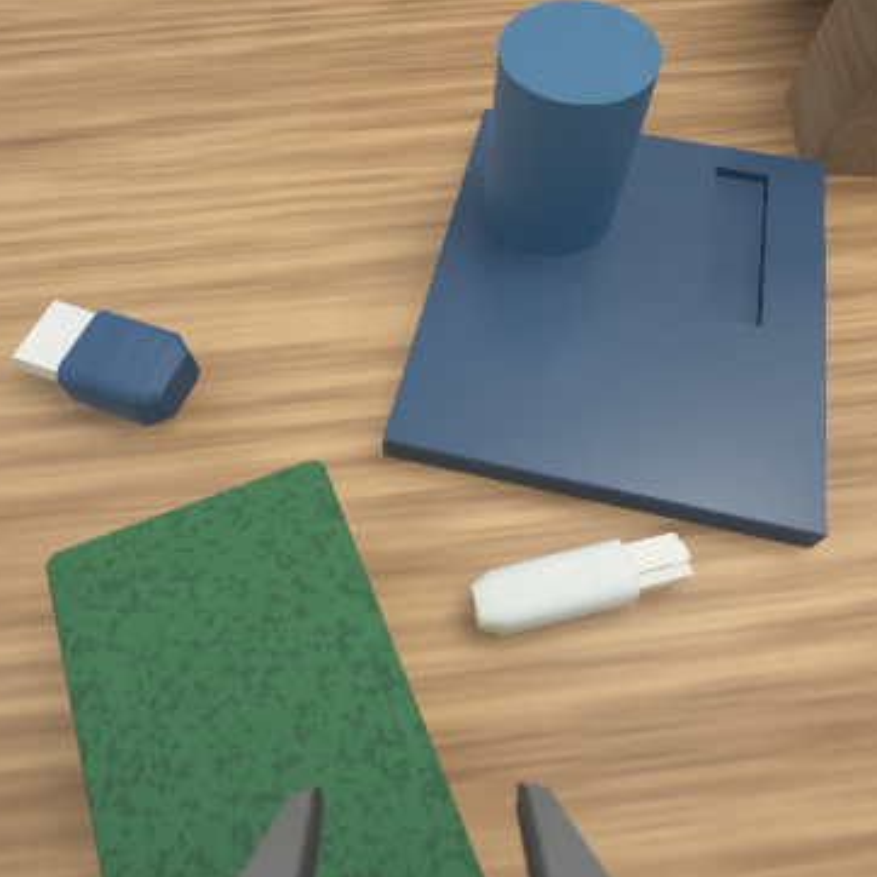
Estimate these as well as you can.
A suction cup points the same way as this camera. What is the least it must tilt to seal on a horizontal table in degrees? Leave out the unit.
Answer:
28
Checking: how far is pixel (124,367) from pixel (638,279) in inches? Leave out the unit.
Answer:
6.1
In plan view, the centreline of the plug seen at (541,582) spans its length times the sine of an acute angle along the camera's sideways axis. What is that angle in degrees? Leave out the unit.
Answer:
75
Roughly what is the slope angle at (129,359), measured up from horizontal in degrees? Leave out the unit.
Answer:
0
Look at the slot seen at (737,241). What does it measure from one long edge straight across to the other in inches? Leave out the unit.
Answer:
0.7
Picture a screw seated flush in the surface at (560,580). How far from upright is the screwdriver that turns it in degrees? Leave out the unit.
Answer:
0
